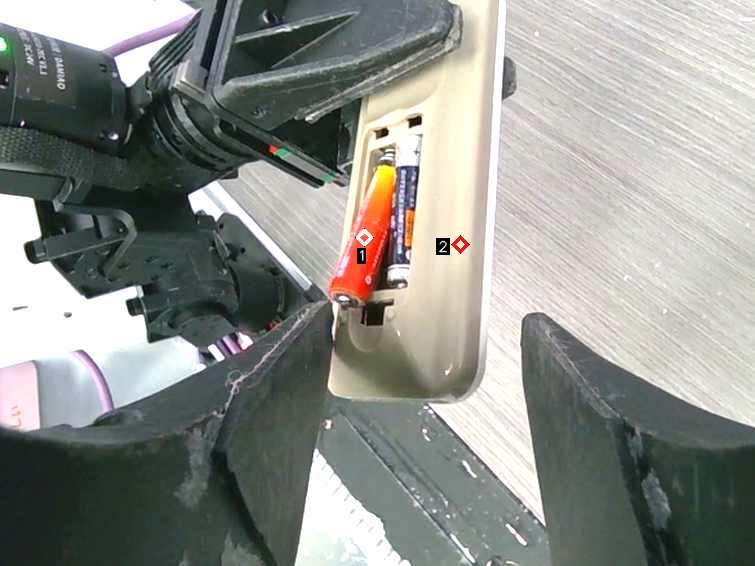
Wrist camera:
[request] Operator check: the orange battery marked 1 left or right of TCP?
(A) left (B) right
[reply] A
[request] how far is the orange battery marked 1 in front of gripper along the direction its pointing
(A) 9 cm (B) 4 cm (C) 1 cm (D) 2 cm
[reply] D
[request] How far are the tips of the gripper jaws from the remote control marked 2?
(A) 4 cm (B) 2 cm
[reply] B
